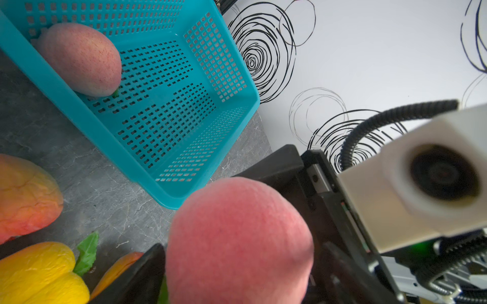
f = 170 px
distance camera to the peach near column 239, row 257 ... 66 millimetres
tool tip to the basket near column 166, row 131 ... 280 millimetres
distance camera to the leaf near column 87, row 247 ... 164 millimetres
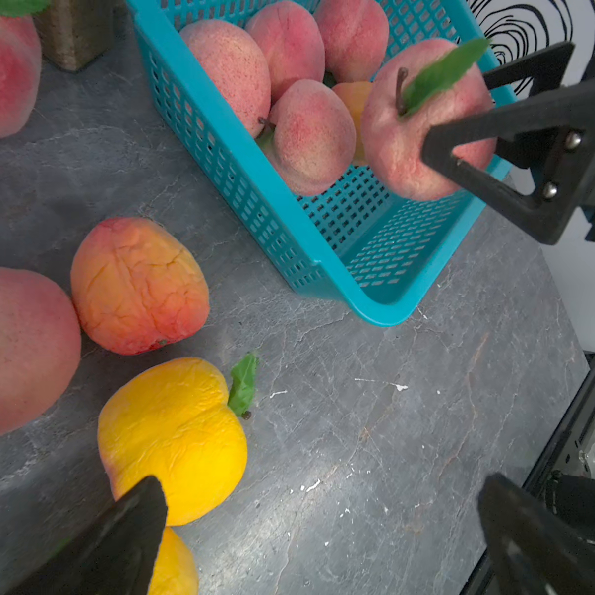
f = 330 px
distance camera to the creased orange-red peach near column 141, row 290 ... 171 millimetres
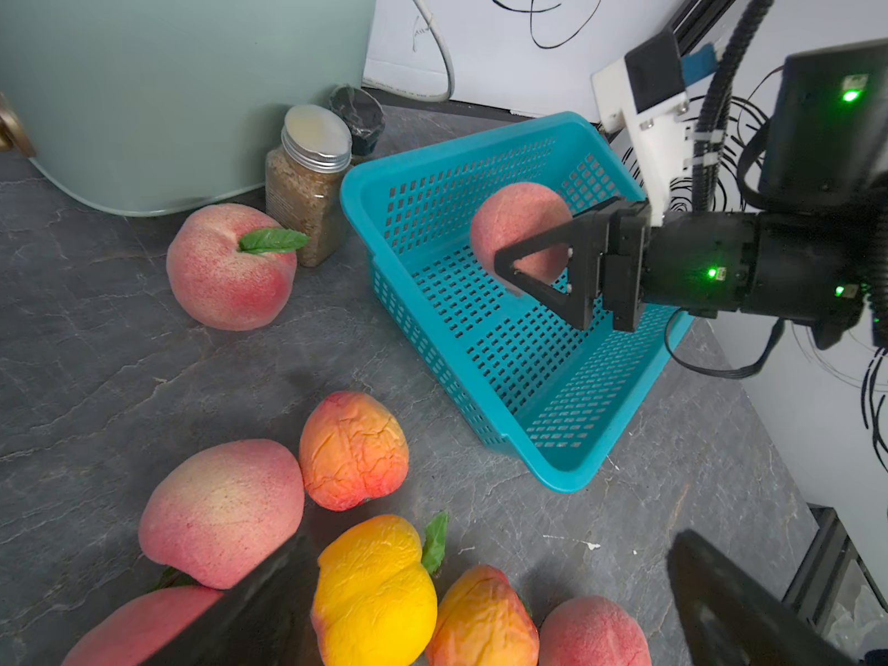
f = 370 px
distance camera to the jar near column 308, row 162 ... 243 millimetres
